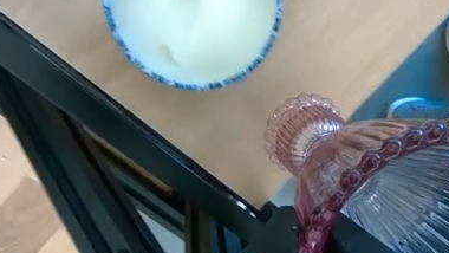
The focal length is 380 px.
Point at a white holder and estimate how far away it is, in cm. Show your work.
Position in the image: (190, 7)
Edges: (105, 15), (281, 15)
Span in the image = 281 − 105 = 176 px
Physical span ≈ 5.8 cm
Depth = focal length × physical span / span in the image = 380 × 5.8 / 176 = 12.5 cm
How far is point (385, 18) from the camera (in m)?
0.18
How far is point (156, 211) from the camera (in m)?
0.33
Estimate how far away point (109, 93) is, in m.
0.17
